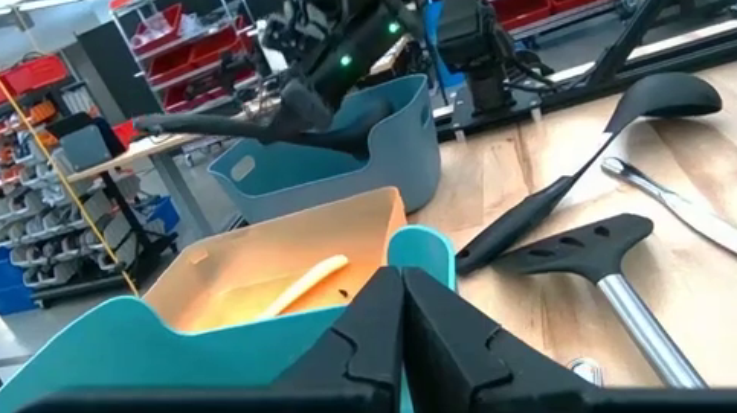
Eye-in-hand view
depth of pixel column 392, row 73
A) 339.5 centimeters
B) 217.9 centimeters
B) 217.9 centimeters
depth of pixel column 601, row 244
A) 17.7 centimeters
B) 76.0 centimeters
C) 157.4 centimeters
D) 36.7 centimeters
D) 36.7 centimeters
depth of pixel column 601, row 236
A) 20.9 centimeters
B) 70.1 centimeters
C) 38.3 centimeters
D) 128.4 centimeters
C) 38.3 centimeters
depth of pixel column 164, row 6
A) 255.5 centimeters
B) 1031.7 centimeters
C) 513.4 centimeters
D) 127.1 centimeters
C) 513.4 centimeters
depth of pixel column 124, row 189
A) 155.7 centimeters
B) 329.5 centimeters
B) 329.5 centimeters
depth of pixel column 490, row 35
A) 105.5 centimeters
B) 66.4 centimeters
B) 66.4 centimeters
